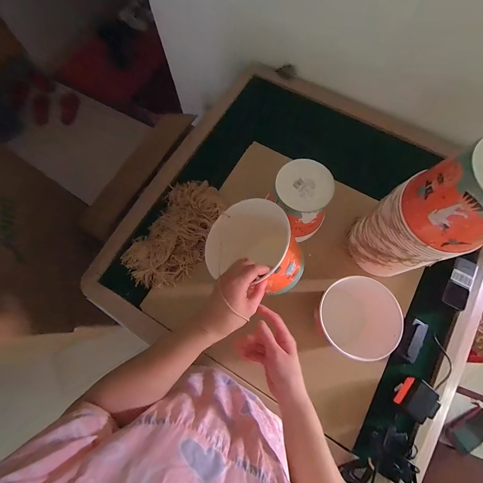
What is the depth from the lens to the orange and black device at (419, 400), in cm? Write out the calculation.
Edges: (399, 384), (435, 415)
Physical size parallel to the image plane ≈ 10.2 cm
Size in pixels = √((435 − 399)² + (415 − 384)²) = 48 px
Focal length ≈ 250 px
Depth = focal length × physical size ÷ size in pixels = 250 × 10.2 ÷ 48 = 53.1 cm
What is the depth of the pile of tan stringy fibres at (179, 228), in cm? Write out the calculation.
Edges: (209, 185), (136, 285)
Physical size parallel to the image plane ≈ 32.4 cm
Size in pixels = √((209 − 136)² + (285 − 185)²) = 124 px
Depth = focal length × physical size ÷ size in pixels = 250 × 32.4 ÷ 124 = 65.3 cm
